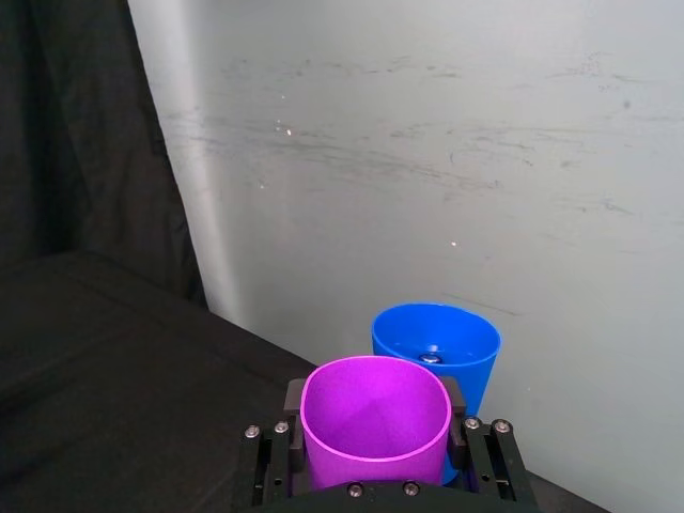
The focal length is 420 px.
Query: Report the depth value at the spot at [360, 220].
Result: 72.1 cm
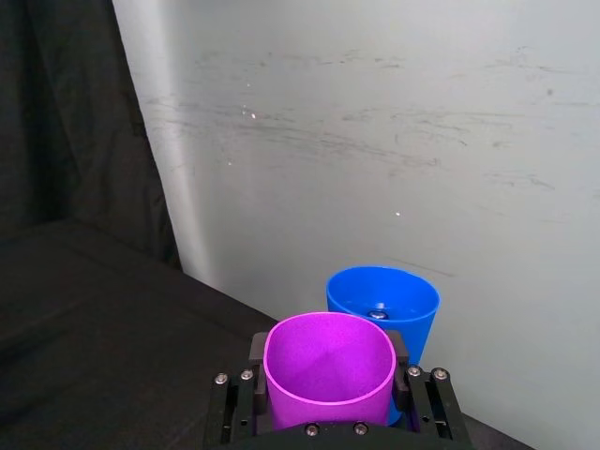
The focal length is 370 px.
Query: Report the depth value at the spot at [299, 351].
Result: 16.5 cm
